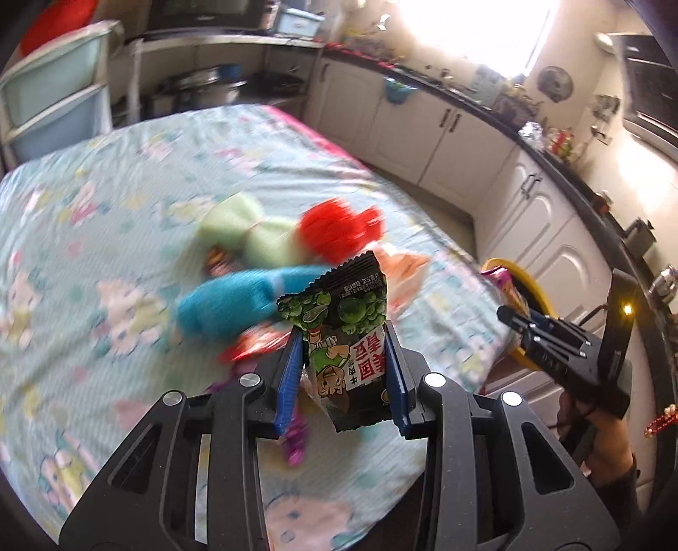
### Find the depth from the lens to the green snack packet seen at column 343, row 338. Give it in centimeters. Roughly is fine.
11 centimeters

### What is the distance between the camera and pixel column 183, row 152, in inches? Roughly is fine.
14 inches

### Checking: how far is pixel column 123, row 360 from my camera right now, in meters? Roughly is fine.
0.16 meters

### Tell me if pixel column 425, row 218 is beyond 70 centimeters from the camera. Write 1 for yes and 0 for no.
0

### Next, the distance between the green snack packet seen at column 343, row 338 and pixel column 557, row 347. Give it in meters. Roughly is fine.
0.20 meters

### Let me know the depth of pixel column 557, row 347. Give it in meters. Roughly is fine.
0.16 meters

